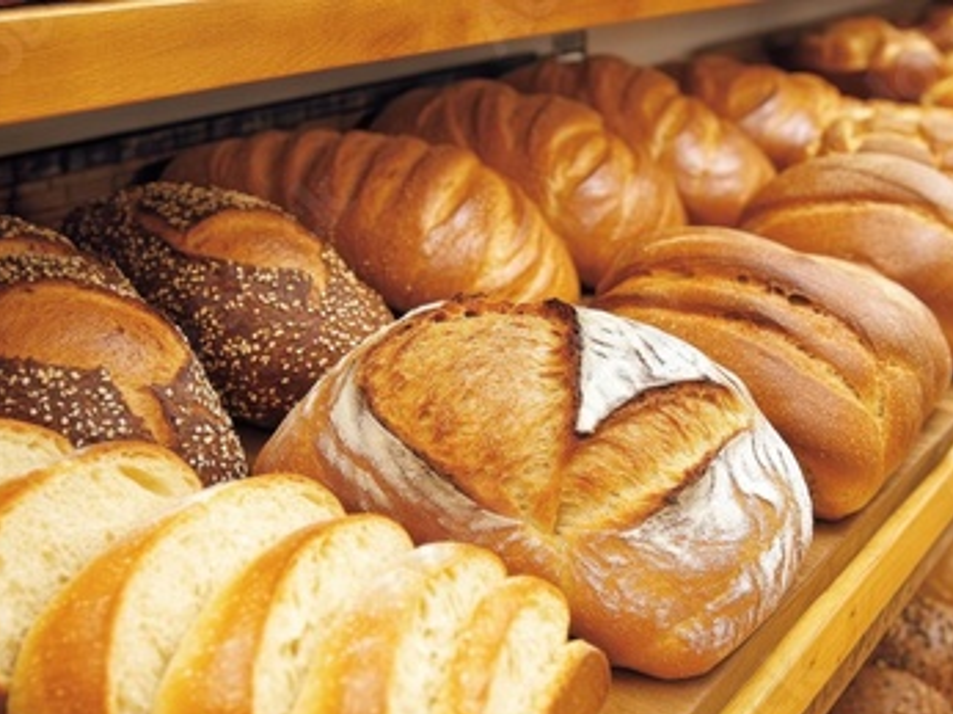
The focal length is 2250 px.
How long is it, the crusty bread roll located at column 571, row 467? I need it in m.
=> 0.247 m.
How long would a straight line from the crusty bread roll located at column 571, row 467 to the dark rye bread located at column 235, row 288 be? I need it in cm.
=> My estimate is 28.0 cm.
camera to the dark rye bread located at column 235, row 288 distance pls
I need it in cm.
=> It's about 127.5 cm away.
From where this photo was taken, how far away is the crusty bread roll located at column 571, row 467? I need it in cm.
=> Close to 109.3 cm.
